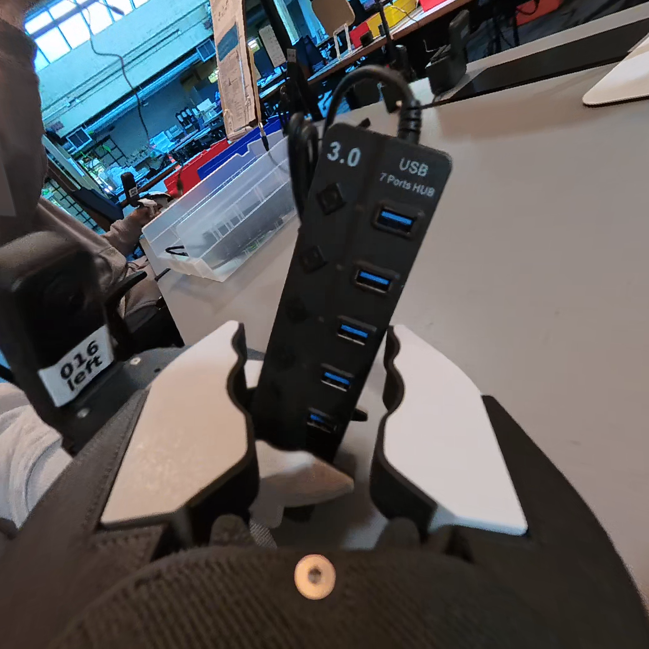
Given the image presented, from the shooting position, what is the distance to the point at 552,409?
0.17 m

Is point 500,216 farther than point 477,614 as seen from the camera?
Yes

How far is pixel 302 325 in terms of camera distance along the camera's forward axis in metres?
0.13

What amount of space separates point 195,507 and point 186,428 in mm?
21

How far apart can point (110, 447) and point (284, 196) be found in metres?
0.53

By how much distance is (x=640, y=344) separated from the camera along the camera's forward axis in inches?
6.84

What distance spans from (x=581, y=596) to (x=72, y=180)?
6523 millimetres

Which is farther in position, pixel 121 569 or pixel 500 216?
pixel 500 216

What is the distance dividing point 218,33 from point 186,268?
3.871 feet

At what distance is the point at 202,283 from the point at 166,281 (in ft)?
0.53

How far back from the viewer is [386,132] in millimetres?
658

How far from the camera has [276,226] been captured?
1.840 ft

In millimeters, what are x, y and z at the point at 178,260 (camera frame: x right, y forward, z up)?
(-234, 533, 99)

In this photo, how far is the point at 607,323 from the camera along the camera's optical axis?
0.623 ft

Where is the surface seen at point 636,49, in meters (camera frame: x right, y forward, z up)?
(0.339, 0.397, 0.298)

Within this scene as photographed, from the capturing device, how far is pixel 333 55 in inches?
166.23

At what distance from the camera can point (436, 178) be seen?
11.1cm

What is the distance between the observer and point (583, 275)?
22.0 cm

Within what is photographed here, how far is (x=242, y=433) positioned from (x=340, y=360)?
58mm

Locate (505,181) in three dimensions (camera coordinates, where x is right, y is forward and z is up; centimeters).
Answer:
(17.5, 34.2, 13.7)
